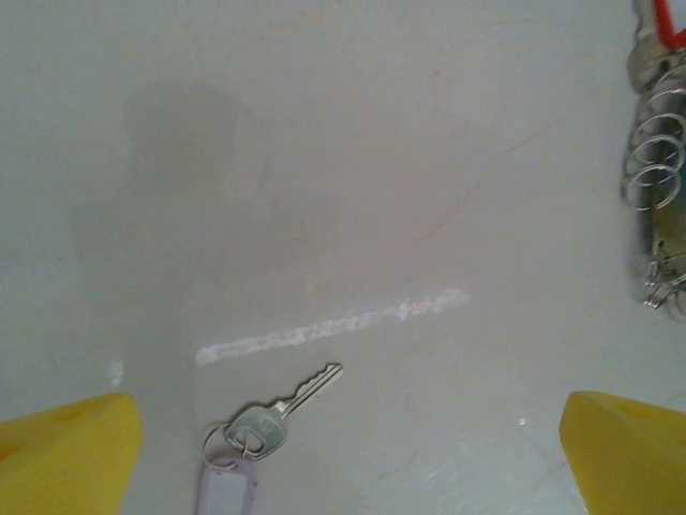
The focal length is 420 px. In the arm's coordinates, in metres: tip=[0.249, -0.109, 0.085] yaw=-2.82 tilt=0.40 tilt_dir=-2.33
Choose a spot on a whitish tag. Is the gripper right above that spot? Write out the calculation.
Whitish tag: pixel (226, 494)
Going straight down, the gripper lands at: (284, 305)
Gap right in the picture ≈ -0.028 m
Gap up in the picture ≈ -0.076 m
Picture right, in the arm's axes = (cos(yaw), sin(yaw)) = (cos(-2.82), sin(-2.82)) = (-0.949, -0.316)
Picture up, in the arm's axes = (-sin(yaw), cos(yaw)) = (0.316, -0.949)
Move = gap right · picture right + gap up · picture up = -0.028 · (-0.949, -0.316) + (-0.076) · (0.316, -0.949) = (0.003, 0.081) m
Target = tip + move = (0.249, -0.109) + (0.003, 0.081) = (0.252, -0.028) m
Length of the move = √(0.003² + 0.081²) = 0.081 m
Lined up (within 0.02 m)? 0.081 ≥ 0.02, so no
